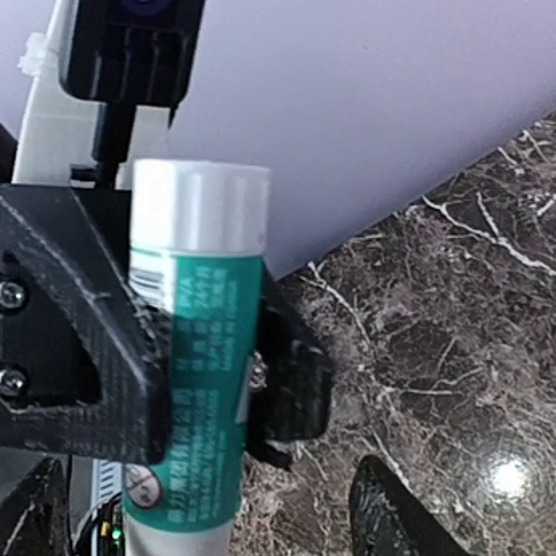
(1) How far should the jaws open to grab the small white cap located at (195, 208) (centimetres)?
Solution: 1.4 cm
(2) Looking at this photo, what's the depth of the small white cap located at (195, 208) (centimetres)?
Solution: 8.5 cm
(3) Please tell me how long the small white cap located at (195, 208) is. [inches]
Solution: 0.9 in
